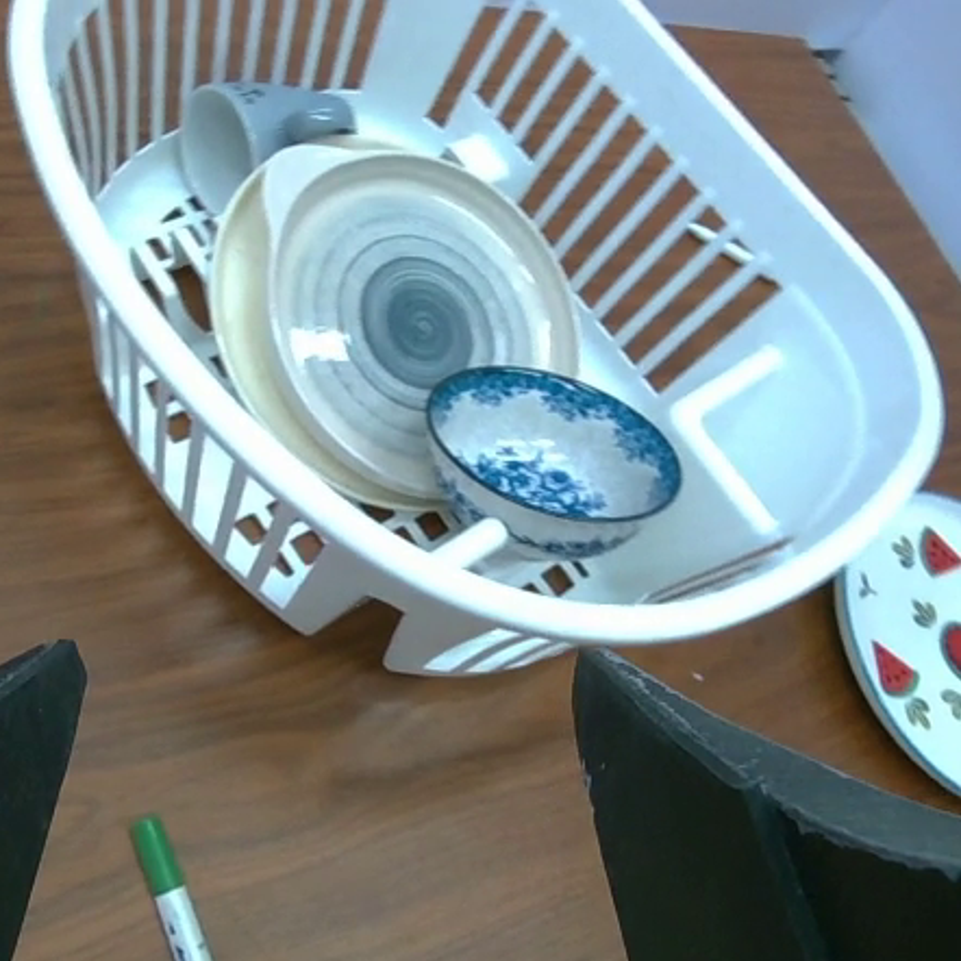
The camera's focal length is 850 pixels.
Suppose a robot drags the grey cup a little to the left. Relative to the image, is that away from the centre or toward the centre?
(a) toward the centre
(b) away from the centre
b
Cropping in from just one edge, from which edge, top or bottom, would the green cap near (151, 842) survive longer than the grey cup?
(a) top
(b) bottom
a
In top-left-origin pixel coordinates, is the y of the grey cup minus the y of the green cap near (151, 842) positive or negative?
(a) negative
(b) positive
a
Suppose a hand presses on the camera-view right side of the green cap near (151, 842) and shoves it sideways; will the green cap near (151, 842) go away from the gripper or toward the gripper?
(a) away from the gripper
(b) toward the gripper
a
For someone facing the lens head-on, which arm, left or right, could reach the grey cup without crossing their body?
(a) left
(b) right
b
